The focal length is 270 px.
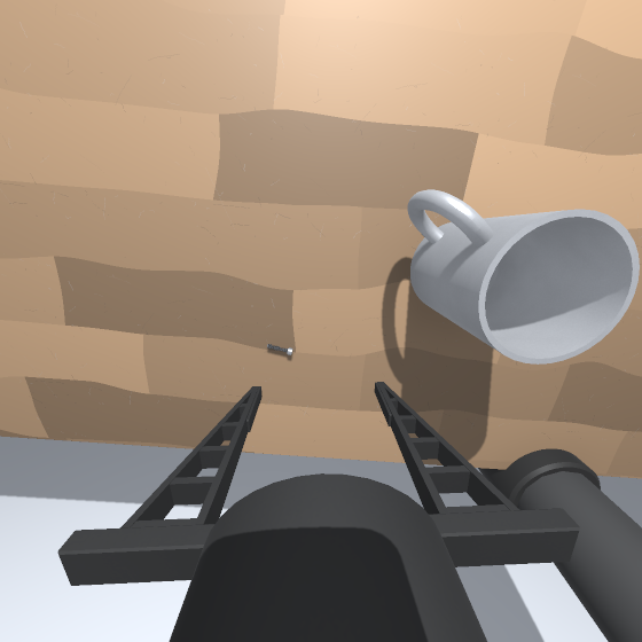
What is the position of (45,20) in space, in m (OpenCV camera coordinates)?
(-0.172, -0.188, 0.170)

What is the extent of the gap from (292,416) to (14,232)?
0.873ft

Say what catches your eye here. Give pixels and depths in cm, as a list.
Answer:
- mug (531, 283): 18.2 cm
- bolt (280, 349): 23.4 cm

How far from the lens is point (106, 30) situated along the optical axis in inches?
6.77

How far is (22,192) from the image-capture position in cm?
19.9

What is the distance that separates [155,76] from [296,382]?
24.4 centimetres

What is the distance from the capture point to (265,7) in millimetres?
169

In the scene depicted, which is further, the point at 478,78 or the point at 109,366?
the point at 109,366

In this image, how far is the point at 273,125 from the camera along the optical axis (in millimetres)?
188

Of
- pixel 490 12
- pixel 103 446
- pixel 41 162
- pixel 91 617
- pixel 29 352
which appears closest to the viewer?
pixel 490 12

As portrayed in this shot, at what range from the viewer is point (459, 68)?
18.0 centimetres

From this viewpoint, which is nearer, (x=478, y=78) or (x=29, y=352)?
(x=478, y=78)

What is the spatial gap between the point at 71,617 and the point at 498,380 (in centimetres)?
65.1

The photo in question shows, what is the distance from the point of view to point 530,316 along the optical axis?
171 mm

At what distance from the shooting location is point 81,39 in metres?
0.173

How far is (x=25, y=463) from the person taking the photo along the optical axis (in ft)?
2.017

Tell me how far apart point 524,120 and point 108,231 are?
0.312m

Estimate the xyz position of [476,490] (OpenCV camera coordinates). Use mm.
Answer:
(50, 54, 87)
